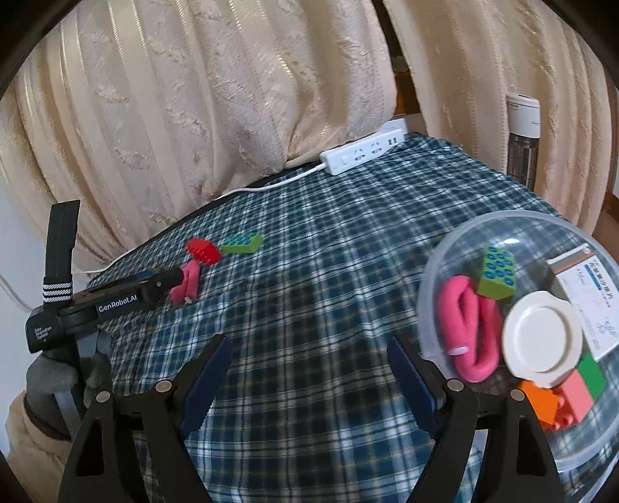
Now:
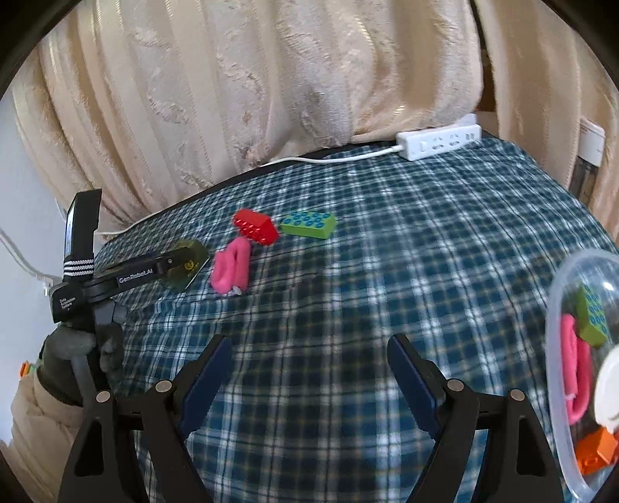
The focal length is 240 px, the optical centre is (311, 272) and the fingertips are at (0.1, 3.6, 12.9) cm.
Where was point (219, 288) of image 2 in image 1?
[177, 300]
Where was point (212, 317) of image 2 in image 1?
[172, 322]
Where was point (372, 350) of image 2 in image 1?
[276, 329]
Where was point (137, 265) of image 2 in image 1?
[118, 291]
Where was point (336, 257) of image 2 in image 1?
[259, 265]
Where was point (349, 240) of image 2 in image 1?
[270, 251]
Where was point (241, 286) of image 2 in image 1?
[192, 296]
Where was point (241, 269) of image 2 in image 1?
[191, 284]
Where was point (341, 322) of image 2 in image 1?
[256, 311]
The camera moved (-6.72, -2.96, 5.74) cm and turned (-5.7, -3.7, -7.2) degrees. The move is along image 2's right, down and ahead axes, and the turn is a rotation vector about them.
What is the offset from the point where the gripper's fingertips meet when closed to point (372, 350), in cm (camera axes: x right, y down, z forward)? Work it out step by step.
Match in image 1: (276, 329)
Lens distortion: small
Without the rotation = (276, 329) rotated by (5.7, 3.7, 7.2) degrees = (287, 300)
Disparity in x = 287 - 372 = -85 px
Pixels from centre = 287 - 311 = -24 px
Depth = (focal length * move right - pixels from centre * move ahead) / disparity = (240 * (-6.72) - (-24) * 5.74) / (-85) = (-1612.8 - (-137.76)) / (-85) = -1475.04 / (-85) = 17.4 cm
Right of the camera: about 4.7 cm
Down from the camera: about 5.9 cm
Offset = (right, down, depth) - fingertips = (4.7, 5.9, 17.4) - (0.1, 3.6, 12.9) = (4.6, 2.3, 4.5) cm
Between the fingers? no
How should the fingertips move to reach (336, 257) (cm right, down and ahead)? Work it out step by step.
Match in image 1: (259, 265)
Lens distortion: small
Without the rotation = (259, 265) rotated by (5.7, 3.7, 7.2) degrees = (277, 236)
Disparity in x = 277 - 336 = -59 px
Pixels from centre = 277 - 311 = -34 px
Depth = (focal length * move right - pixels from centre * move ahead) / disparity = (240 * (-6.72) - (-34) * 5.74) / (-59) = (-1612.8 - (-195.16)) / (-59) = -1417.64 / (-59) = 24.0 cm
Right of the camera = (x - centre x) * depth / focal length = (336 - 311) * 24.0 / 240 = 2.5 cm
Down from the camera = (y - centre y) * depth / focal length = (257 - 272) * 24.0 / 240 = -1.5 cm
Offset = (right, down, depth) - fingertips = (2.5, -1.5, 24.0) - (0.1, 3.6, 12.9) = (2.4, -5.1, 11.1) cm
Between the fingers? no
